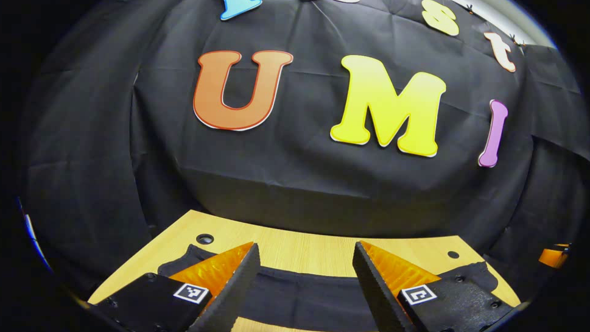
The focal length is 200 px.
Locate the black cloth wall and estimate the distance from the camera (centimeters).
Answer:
[313, 189], 53.4 centimeters

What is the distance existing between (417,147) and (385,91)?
20.2 centimetres

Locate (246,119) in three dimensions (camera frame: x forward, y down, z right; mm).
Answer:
(521, -148, -138)

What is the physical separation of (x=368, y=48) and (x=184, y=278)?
64.6 cm

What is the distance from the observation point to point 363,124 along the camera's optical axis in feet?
1.588

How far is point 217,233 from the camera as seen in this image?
51.6 centimetres

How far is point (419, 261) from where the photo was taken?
442 mm

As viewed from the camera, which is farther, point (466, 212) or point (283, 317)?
point (466, 212)

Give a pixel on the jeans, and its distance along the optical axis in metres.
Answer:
[302,302], 0.297 metres

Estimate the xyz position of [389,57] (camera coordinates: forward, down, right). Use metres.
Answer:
(0.439, -0.365, 0.268)

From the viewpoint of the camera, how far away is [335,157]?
0.508m

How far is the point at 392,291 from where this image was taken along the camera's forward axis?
0.068 metres

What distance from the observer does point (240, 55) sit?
1.589ft

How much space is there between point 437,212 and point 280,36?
84.3 cm

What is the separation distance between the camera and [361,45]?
17.49 inches

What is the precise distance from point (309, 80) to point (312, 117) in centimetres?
11.9

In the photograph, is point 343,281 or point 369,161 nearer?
point 343,281

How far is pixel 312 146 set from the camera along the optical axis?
20.09 inches
